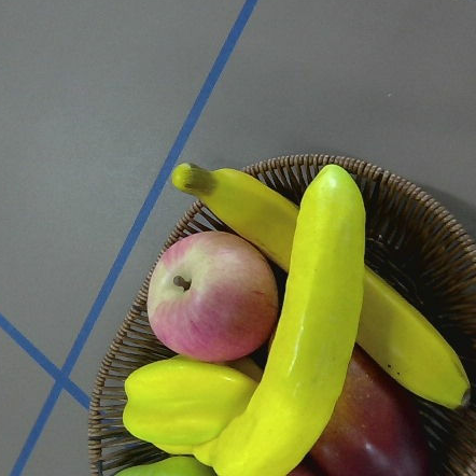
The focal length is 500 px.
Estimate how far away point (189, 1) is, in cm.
43.0
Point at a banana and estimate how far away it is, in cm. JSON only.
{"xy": [396, 336], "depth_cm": 26.8}
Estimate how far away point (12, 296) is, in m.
0.475
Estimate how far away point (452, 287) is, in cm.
28.7
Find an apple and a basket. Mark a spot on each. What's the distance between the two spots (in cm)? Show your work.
Apple: at (212, 295), depth ≈ 28.7 cm
Basket: at (421, 250), depth ≈ 30.2 cm
Gap in the image plane ≈ 12.9 cm
Depth gap = 30.2 − 28.7 = 1.5 cm
Total distance = √(gap in the image plane² + depth gap²) = √(12.9² + 1.5²) = 13.0 cm
